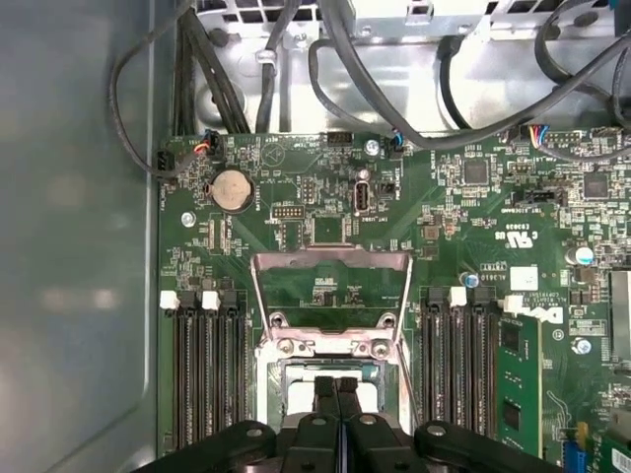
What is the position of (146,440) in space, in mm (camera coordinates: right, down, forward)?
(-83, 100, 193)

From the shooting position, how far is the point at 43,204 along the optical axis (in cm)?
12.7

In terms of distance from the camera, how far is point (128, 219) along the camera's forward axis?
0.180 metres

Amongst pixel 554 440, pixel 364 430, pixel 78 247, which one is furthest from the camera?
pixel 554 440

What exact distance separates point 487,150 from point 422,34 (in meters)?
0.087

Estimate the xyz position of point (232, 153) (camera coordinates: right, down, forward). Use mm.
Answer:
(-42, -46, 203)

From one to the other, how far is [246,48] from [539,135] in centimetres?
16.0

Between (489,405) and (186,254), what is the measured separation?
0.167 m

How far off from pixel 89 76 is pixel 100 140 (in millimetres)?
24

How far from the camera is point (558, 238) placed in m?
0.191

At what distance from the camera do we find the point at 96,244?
0.156 metres

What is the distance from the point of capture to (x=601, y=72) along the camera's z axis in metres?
0.192

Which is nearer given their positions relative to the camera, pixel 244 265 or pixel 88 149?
pixel 88 149

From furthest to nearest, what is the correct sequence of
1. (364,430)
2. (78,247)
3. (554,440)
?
1. (554,440)
2. (78,247)
3. (364,430)

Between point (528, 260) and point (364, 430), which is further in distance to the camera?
point (528, 260)

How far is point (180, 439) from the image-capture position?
19.7cm

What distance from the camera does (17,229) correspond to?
11.6 centimetres

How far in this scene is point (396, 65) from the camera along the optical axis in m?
0.213

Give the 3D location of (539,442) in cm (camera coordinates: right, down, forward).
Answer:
(9.1, 8.1, 15.5)

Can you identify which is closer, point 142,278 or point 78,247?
point 78,247

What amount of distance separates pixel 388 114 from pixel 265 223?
8.1 centimetres

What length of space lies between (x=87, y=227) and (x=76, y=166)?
23 millimetres

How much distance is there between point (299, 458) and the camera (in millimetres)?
88
